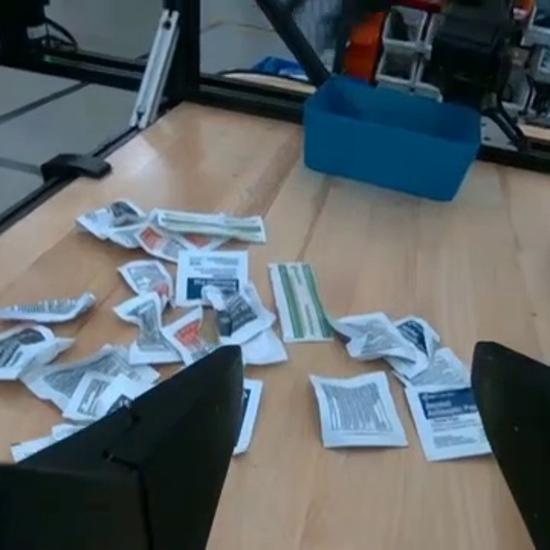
Horizontally, the blue plastic bin near (391, 139) falls on this side of the gripper in the photo: right
Toward the green-striped strip near (283, 269), the blue plastic bin near (391, 139) must move in the image in this vertical direction: down.
In the image, the blue plastic bin near (391, 139) is, relative to the white printed packet near (58, 310), on the right.
The green-striped strip near (283, 269) lies, in relation to the white printed packet near (58, 310), on the right side of it in the image.
the white printed packet near (58, 310) is the destination; in depth from the camera, the blue plastic bin near (391, 139) goes closer
In image terms, the vertical direction the blue plastic bin near (391, 139) must move to reach the white printed packet near (58, 310) is down.
